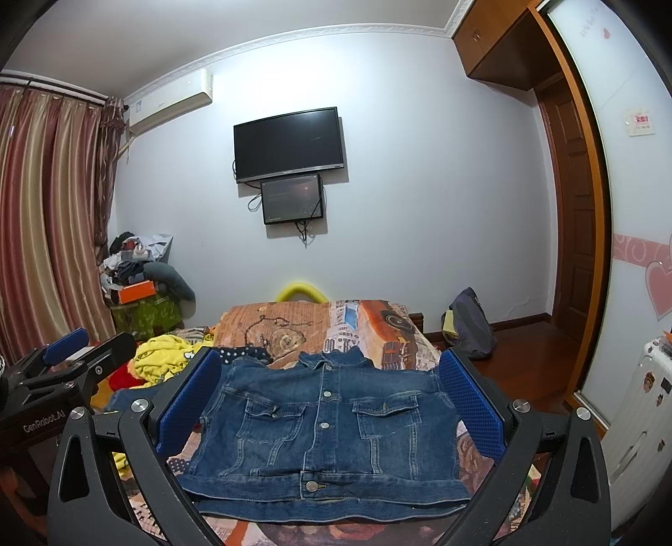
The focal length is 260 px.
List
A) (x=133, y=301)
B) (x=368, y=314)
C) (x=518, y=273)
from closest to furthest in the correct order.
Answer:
(x=368, y=314) → (x=133, y=301) → (x=518, y=273)

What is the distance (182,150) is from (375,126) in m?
1.479

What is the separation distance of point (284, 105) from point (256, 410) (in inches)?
72.19

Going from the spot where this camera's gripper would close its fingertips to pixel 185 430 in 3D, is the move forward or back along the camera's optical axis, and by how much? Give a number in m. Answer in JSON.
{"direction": "back", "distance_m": 0.060}

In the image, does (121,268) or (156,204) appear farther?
(156,204)

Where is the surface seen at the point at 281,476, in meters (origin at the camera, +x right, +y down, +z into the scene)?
(-0.063, 0.273, 0.276)

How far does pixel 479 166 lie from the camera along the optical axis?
1.521 metres

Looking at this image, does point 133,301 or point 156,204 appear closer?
point 133,301

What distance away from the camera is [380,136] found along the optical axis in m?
1.537

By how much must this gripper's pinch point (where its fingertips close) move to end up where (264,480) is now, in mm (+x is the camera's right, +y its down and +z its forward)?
(-87, 240, 139)

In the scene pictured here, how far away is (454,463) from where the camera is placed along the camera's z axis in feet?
0.903

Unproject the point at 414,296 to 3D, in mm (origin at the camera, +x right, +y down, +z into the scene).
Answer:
(618, 129, 1765)

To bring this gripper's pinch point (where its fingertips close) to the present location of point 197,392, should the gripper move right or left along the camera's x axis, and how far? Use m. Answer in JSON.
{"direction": "left", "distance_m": 0.051}

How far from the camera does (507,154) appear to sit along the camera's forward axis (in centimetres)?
147.1

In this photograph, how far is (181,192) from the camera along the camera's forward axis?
5.607ft

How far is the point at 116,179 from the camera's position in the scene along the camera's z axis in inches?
67.23

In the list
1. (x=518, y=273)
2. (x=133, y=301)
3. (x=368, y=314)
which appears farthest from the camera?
(x=518, y=273)

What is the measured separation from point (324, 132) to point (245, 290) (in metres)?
1.231

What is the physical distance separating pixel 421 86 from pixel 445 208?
954 mm

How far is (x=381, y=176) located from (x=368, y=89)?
0.676 meters

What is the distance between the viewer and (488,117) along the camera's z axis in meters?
1.419

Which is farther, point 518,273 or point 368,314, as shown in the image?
point 518,273

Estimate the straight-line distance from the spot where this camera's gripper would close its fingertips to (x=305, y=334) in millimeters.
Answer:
827

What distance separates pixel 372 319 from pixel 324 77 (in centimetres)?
168.7

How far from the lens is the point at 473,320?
1517 millimetres

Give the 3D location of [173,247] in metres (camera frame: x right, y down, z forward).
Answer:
(-1.227, -0.247, 1.802)

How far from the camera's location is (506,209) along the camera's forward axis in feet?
5.140
